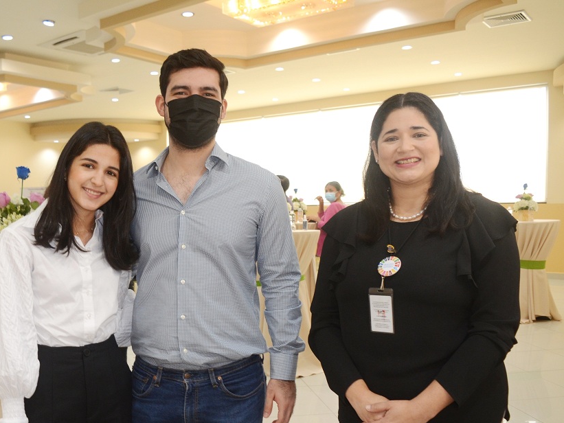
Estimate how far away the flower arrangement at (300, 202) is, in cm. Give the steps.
Opposite edges: (294, 188), (306, 213)
Physical size ≈ 37.8 cm
Size in the image = √((306 - 294)² + (213 - 188)²) = 28 px
Focal length ≈ 550 px
Distance from the camera = focal length × physical size / size in the image = 550 × 37.8 / 28 = 742.5 cm
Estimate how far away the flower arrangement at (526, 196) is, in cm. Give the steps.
Opposite edges: (525, 183), (525, 210)
Physical size ≈ 34.0 cm
Size in the image = 210 - 183 = 27 px
Distance from the camera = focal length × physical size / size in the image = 550 × 34.0 / 27 = 692.6 cm
